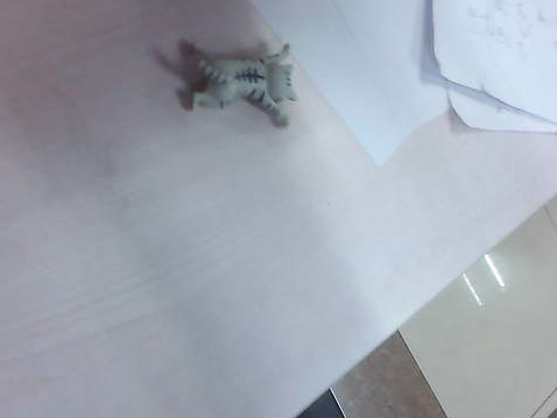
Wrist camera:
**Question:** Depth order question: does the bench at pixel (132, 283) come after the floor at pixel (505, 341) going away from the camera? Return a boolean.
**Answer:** false

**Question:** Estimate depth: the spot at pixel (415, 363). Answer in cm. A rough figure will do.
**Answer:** roughly 119 centimetres

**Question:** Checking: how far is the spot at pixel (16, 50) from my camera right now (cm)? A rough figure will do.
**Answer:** roughly 24 centimetres

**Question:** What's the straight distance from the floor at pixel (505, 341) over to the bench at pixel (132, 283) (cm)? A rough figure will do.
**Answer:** roughly 130 centimetres

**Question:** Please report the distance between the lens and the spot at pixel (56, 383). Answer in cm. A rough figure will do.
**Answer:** roughly 22 centimetres

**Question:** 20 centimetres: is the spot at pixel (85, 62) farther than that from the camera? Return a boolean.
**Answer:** true

